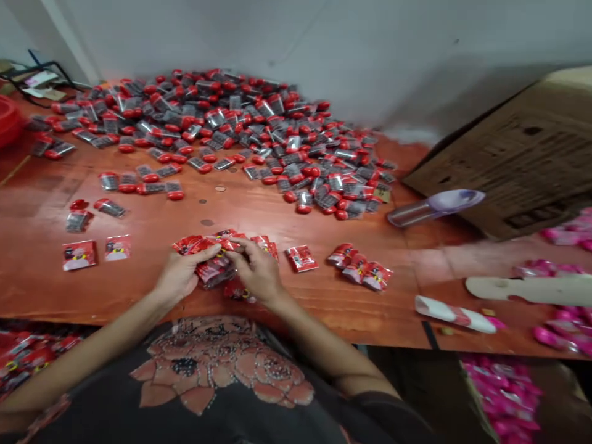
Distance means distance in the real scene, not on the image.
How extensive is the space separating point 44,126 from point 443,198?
3.380 ft

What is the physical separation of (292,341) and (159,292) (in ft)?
0.808

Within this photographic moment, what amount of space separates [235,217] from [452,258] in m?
0.622

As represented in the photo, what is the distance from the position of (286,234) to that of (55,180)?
1.952 feet

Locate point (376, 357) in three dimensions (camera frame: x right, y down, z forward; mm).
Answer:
(273, 655, 818)

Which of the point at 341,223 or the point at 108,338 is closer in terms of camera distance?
the point at 108,338

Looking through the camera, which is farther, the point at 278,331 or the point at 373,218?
the point at 373,218

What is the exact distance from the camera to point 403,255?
60.3 centimetres

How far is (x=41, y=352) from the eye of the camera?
0.288 metres

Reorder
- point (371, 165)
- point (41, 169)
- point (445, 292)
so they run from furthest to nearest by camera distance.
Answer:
1. point (371, 165)
2. point (445, 292)
3. point (41, 169)

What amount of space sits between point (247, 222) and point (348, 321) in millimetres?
349

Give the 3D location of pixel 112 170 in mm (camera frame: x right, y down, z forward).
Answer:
(-463, -177, 388)

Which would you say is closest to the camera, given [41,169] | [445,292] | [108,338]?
[108,338]

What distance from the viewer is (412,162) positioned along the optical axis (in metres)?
0.920

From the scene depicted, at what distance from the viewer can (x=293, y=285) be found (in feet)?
1.440

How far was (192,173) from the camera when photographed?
46.7cm

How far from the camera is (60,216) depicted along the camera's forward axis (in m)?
0.297

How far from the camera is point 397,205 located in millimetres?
696

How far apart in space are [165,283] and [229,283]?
6.15 inches

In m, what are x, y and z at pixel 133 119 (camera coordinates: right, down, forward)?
(-0.460, -0.394, 0.452)

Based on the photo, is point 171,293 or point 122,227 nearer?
point 171,293

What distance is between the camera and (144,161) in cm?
44.2

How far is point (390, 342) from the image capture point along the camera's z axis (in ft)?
1.526
